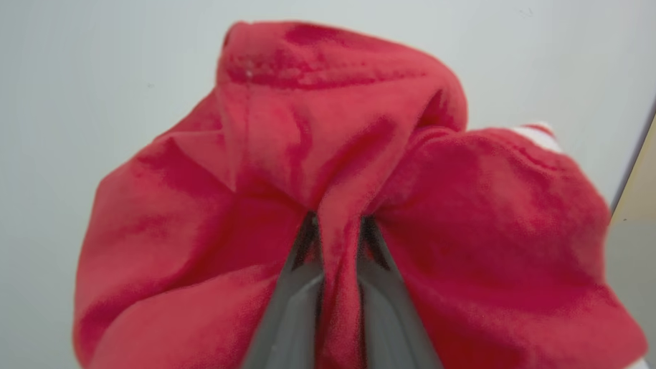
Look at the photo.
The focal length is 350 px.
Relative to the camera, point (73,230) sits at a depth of 49.4 cm.
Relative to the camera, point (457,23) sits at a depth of 70.5 cm.
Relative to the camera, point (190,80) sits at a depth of 50.4 cm.
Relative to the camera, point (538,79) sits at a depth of 90.4 cm.
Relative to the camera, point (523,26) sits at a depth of 80.4 cm.
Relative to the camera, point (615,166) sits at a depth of 134.9 cm.
